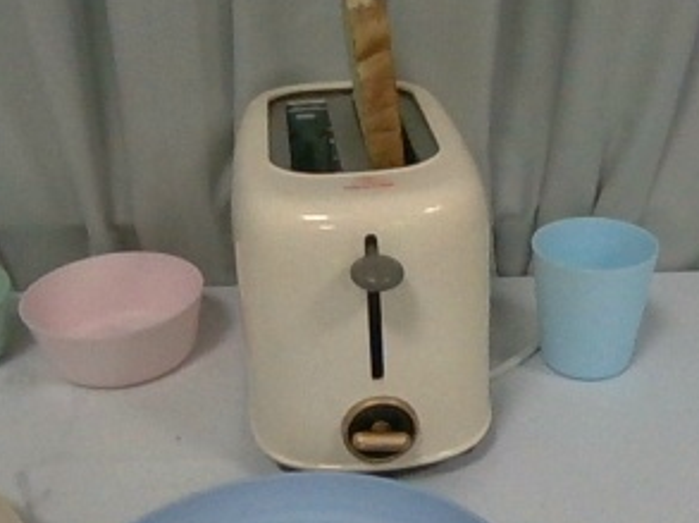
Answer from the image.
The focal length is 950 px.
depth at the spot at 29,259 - 71.1 cm
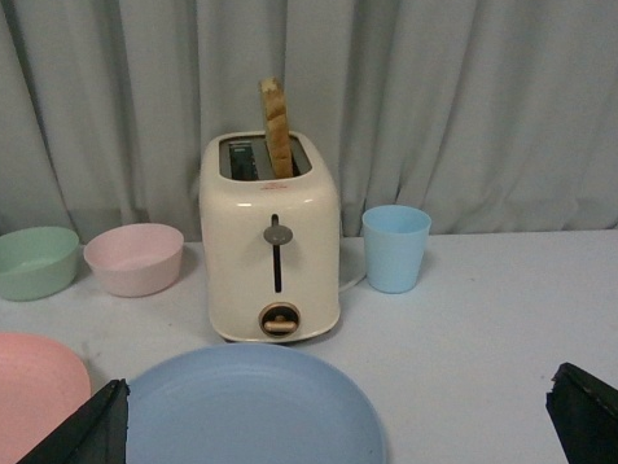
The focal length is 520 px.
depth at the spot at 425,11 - 56.0 cm
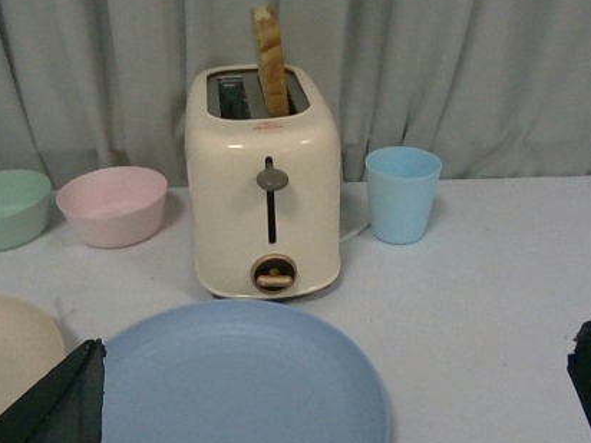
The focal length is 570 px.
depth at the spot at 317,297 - 54.0 cm
